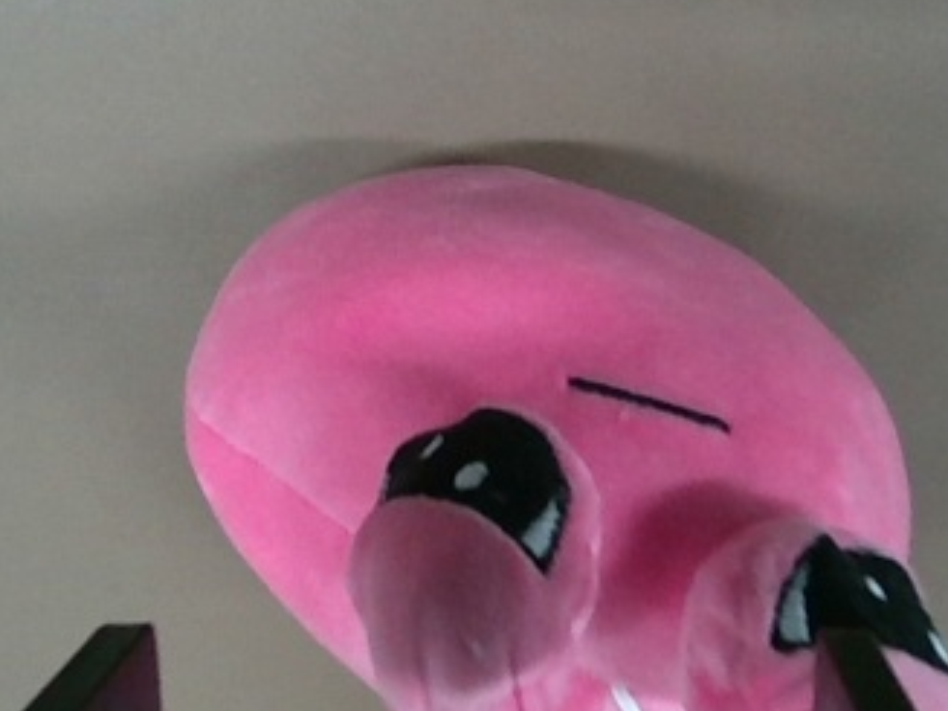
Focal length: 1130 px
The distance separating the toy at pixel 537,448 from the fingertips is 4 cm.
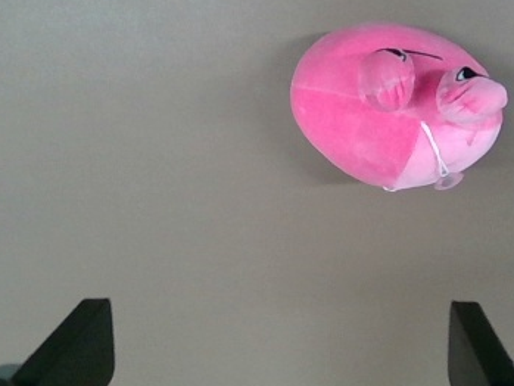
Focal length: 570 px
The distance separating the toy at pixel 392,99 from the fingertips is 26 cm.
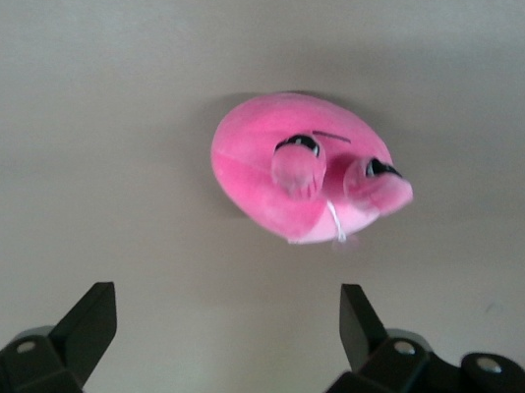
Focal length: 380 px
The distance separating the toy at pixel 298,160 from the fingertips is 14 cm.
